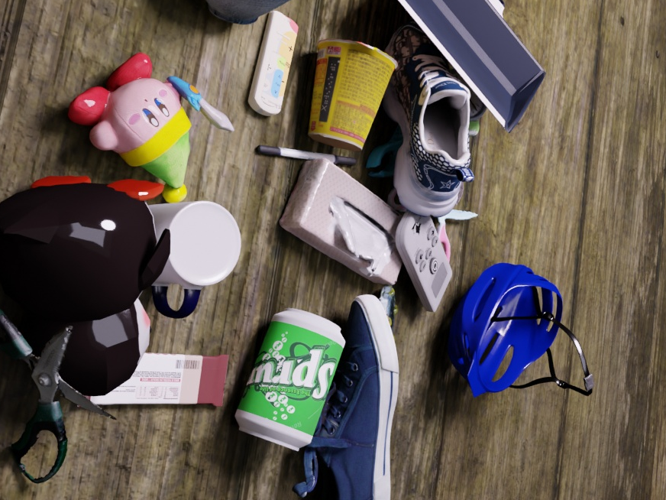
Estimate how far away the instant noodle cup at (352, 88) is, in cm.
84.1
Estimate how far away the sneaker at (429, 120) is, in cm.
87.5
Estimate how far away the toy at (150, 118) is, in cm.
68.5
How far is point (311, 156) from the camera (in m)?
0.84
